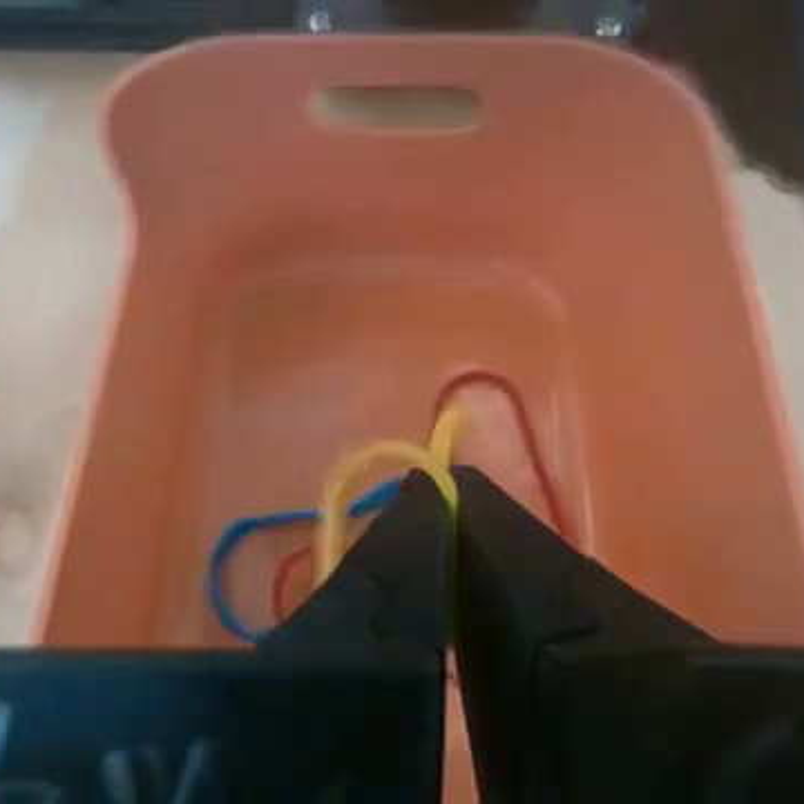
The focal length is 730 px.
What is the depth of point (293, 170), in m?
0.210
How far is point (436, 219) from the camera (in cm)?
22.7
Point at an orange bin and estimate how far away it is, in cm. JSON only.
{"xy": [367, 255], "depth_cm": 23.8}
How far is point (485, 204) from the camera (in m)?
0.220
